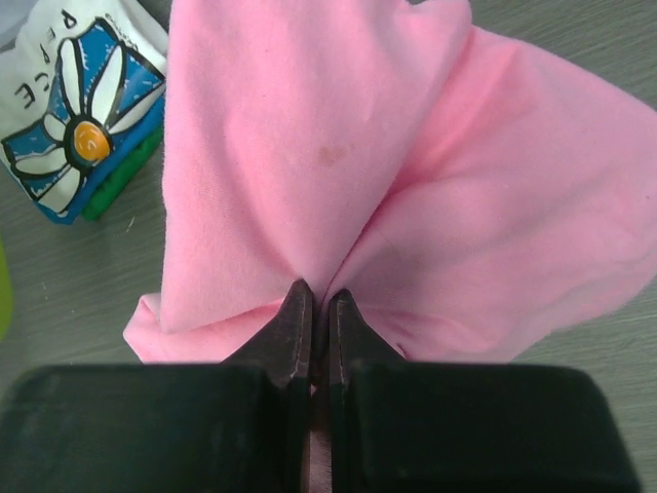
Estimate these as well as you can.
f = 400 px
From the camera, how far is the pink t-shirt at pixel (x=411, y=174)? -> Depth: 12.8 centimeters.
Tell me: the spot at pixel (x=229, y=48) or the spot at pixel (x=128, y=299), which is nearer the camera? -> The spot at pixel (x=229, y=48), I think.
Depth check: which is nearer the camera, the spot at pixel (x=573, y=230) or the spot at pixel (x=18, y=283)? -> Pretty sure it's the spot at pixel (x=573, y=230).
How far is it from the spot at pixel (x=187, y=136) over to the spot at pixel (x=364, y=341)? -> Estimated: 8.2 centimeters.
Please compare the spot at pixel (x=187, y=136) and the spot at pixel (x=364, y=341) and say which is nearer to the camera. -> The spot at pixel (x=364, y=341) is closer.
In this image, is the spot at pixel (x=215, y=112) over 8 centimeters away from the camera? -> yes
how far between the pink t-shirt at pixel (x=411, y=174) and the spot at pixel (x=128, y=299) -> About 48.9 centimeters apart.
